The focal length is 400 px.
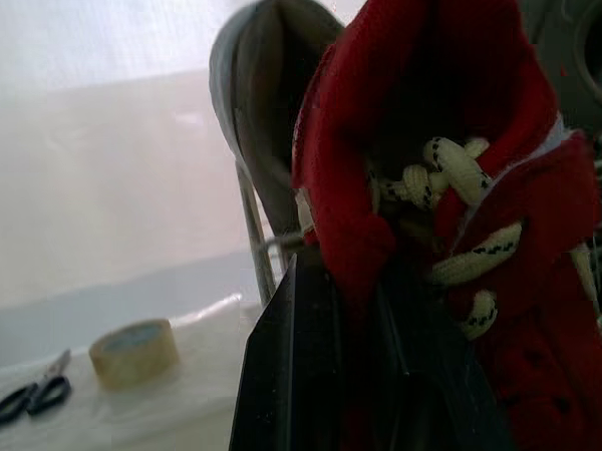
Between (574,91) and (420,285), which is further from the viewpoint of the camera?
(574,91)

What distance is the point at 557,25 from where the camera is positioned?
214 mm

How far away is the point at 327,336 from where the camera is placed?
0.203ft

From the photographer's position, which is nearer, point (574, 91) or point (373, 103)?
point (373, 103)

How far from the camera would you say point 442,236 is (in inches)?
3.19

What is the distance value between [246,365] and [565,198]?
0.070 m

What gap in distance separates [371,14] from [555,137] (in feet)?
0.146

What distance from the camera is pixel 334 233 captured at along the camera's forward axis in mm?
73

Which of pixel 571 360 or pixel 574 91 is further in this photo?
pixel 574 91

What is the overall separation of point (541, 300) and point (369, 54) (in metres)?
0.062

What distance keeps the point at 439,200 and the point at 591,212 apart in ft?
0.107

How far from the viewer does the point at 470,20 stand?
0.251 ft

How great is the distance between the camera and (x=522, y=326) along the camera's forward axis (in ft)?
0.273

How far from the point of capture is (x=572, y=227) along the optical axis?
7.9 cm

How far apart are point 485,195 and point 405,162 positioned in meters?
0.022

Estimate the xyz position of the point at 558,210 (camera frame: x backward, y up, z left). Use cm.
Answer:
(-7.8, 0.3, -5.2)

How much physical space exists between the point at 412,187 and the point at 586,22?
0.204 metres

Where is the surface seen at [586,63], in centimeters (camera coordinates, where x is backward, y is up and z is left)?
(-21.9, 9.2, -16.2)

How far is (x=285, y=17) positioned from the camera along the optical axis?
0.161 m

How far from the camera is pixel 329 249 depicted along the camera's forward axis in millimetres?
74

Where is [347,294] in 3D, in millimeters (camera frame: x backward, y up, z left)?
(-72, -12, -9)
